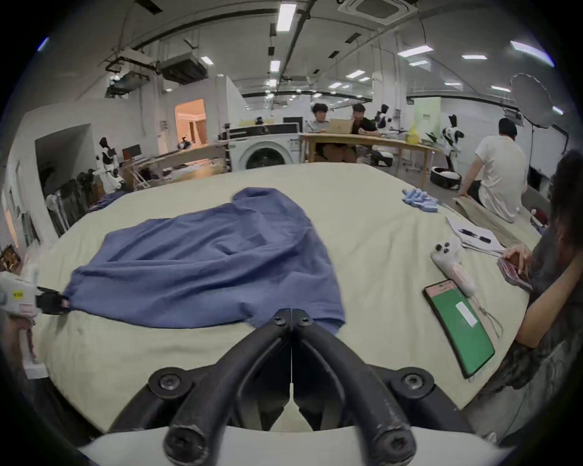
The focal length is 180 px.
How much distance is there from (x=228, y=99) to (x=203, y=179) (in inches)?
232.17

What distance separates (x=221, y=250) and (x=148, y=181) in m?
5.742

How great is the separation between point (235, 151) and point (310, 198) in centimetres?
108.3

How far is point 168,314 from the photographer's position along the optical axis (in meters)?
0.193

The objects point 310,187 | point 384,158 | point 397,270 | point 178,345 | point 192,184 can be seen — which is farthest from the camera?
point 384,158

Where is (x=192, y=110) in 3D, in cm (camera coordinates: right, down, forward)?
(-338.5, -418.1, 440.3)

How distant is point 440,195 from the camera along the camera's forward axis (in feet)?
7.287

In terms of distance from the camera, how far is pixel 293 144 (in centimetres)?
135.2

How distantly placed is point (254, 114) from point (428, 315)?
797.2cm

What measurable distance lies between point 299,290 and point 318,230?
0.179 m

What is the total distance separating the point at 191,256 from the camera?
0.289 meters

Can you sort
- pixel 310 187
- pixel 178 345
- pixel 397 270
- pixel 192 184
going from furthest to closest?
pixel 192 184 > pixel 310 187 > pixel 397 270 > pixel 178 345

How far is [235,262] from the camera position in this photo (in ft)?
0.819

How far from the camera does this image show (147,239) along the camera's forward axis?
338mm

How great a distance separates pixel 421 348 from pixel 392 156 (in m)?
4.542

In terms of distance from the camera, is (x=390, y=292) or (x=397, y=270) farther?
(x=397, y=270)

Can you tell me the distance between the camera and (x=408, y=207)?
48.0 centimetres

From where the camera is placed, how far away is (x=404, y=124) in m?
4.560

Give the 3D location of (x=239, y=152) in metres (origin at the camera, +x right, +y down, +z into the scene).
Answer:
(-0.430, -0.667, 1.313)

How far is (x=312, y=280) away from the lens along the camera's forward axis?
0.233m

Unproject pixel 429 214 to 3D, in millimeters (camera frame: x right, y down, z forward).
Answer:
(435, -59, 440)

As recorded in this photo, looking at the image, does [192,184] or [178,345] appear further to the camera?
[192,184]
